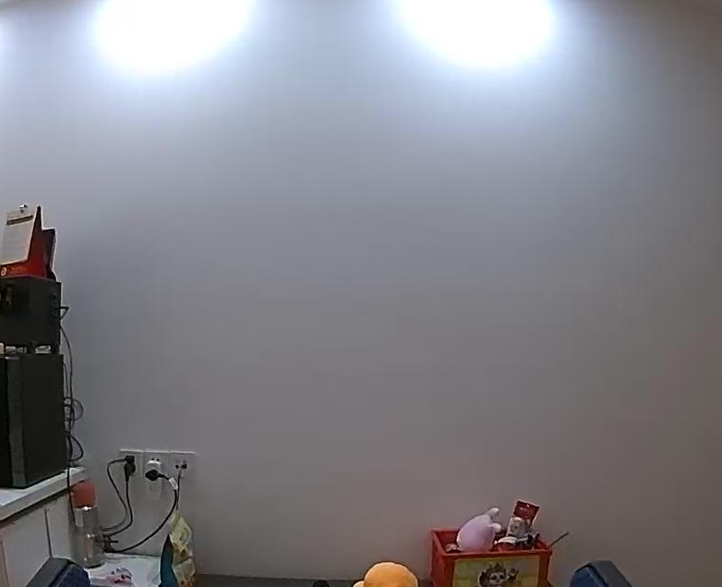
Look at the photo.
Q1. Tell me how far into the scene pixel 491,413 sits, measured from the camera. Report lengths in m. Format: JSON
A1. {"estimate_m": 1.64}

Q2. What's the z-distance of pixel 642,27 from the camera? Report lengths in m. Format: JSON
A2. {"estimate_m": 1.87}

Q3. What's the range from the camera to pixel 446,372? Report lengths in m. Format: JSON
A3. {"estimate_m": 1.65}

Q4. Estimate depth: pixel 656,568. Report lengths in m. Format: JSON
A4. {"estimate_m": 1.60}

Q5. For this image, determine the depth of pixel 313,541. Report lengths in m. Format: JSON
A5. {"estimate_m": 1.56}

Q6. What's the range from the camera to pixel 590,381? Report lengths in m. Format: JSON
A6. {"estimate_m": 1.67}

